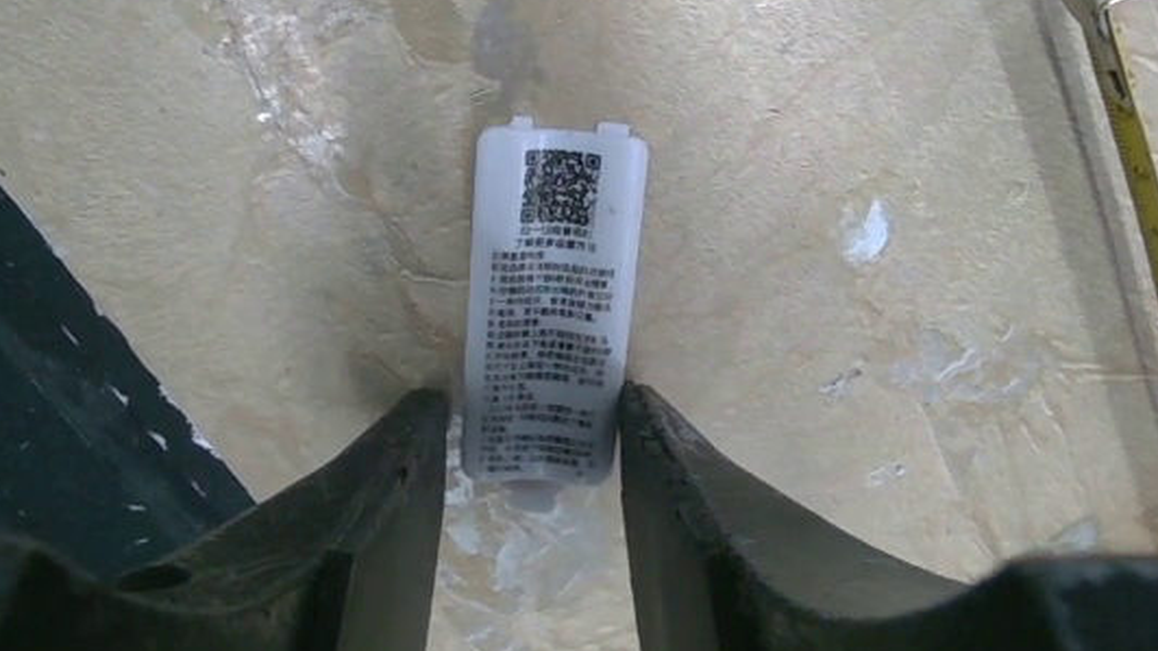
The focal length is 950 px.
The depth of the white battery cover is 138 millimetres.
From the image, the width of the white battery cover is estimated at 24 millimetres.
